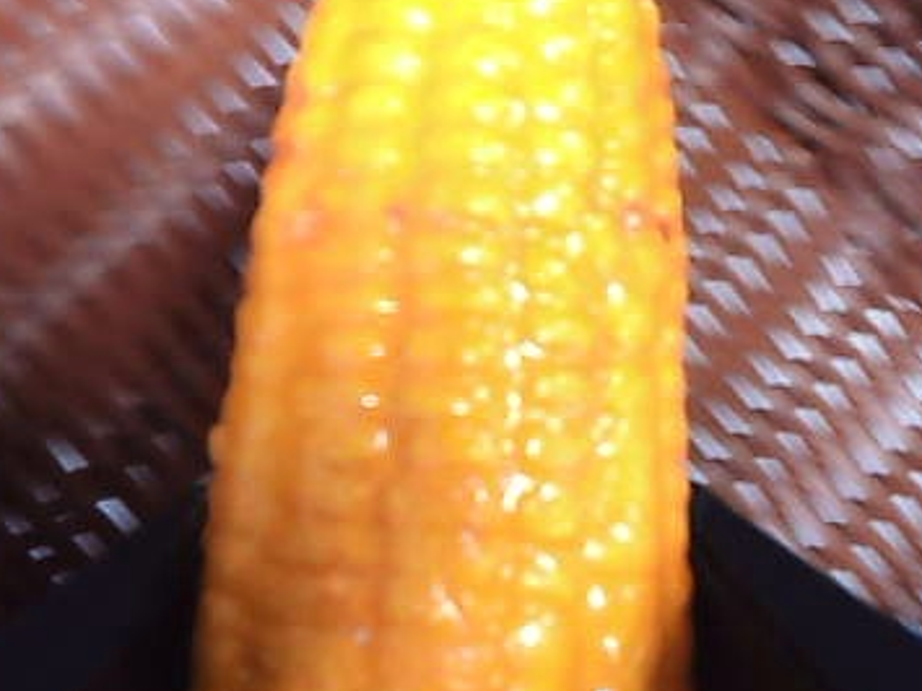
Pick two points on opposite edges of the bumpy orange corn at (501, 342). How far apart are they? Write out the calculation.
Real size ≈ 4.2 cm
Endpoints: (236, 338), (683, 345)
Size in the image = √((683 − 236)² + (345 − 338)²) = 447 px
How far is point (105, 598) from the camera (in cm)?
10.0
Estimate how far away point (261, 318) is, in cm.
10.5
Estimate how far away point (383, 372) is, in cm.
9.8
